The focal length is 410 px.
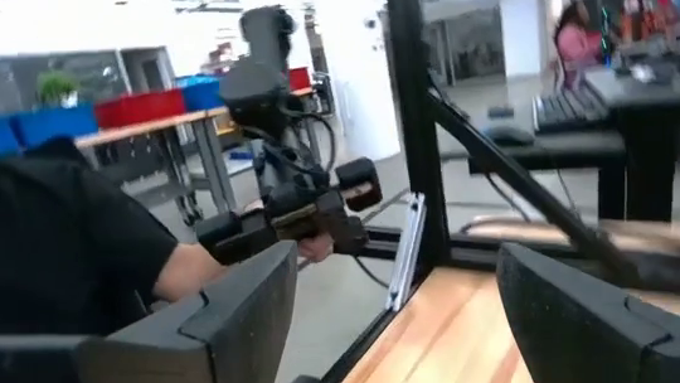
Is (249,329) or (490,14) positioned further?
(490,14)

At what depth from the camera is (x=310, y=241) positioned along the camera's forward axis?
0.419m

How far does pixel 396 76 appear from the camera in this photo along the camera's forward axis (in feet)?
1.635

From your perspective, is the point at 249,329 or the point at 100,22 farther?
the point at 100,22

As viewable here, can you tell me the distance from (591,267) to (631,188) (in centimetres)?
43.4

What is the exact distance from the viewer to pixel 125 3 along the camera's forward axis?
3845 mm

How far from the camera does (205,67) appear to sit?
4.276 m

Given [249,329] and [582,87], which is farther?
[582,87]

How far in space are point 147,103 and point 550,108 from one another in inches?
90.06

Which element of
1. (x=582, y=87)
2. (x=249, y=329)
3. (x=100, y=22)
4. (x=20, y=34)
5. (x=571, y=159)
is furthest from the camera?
(x=100, y=22)

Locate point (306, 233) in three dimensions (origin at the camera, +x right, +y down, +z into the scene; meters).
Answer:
(-0.033, 0.042, 0.414)

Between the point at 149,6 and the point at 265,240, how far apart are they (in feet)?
14.258

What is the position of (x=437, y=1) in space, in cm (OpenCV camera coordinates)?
(101.3, -196.1, 416.1)

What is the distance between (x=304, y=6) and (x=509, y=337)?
172.31 inches

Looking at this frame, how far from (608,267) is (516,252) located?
0.433 metres

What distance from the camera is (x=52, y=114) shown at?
2.107 m

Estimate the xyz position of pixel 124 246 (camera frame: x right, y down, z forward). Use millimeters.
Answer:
(-328, 83, 639)

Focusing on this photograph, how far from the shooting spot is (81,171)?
0.621 m

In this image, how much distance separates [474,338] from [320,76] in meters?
4.312

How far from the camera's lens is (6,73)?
10.865 feet

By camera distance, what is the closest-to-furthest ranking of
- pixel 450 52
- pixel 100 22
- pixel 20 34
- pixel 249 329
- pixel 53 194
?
pixel 249 329, pixel 53 194, pixel 20 34, pixel 100 22, pixel 450 52

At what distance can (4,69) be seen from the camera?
3.299 m

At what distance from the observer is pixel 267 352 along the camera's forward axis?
8.5cm
